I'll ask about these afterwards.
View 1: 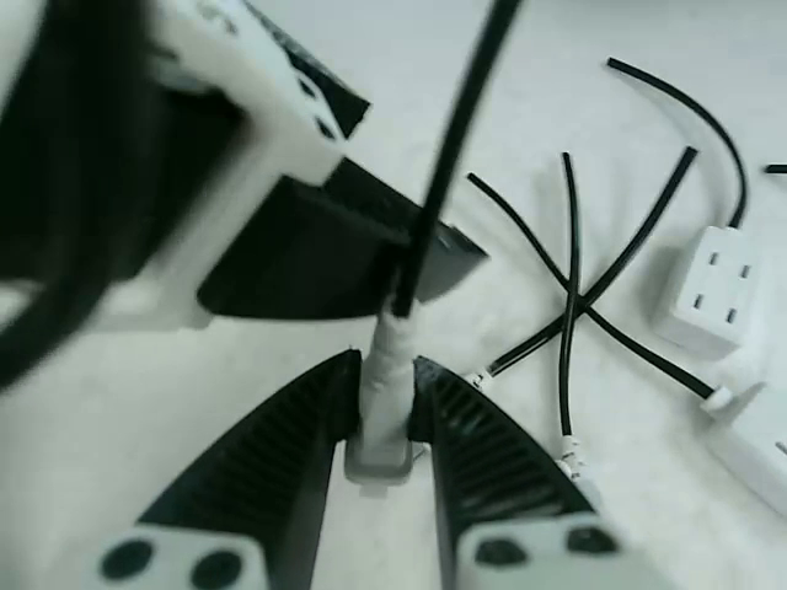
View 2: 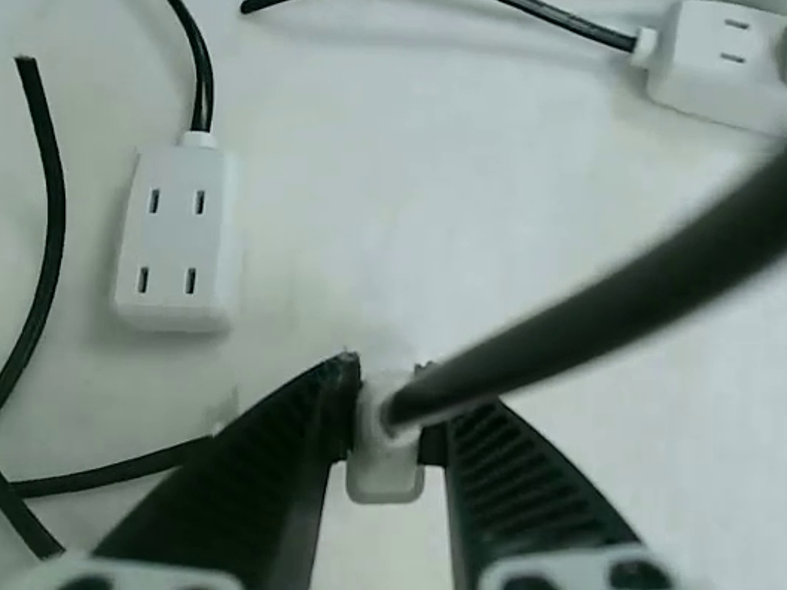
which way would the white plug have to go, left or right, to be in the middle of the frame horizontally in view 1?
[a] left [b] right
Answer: [a] left
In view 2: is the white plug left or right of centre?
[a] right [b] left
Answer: [b] left
